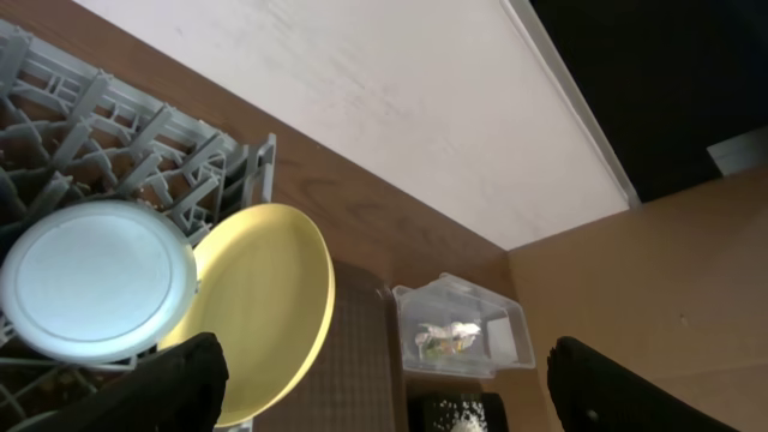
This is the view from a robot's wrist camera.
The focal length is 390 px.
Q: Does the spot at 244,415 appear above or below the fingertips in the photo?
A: below
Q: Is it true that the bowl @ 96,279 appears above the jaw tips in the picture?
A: yes
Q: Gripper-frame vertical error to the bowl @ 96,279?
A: down: 7.1 cm
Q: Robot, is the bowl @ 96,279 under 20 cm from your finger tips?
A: no
